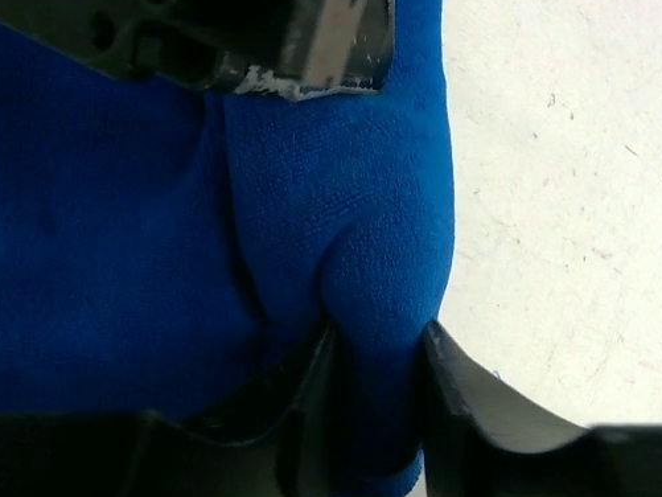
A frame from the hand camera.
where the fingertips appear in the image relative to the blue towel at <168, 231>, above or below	Below
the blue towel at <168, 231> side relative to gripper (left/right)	Left
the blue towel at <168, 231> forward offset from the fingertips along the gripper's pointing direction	2 centimetres
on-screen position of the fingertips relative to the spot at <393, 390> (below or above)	Above
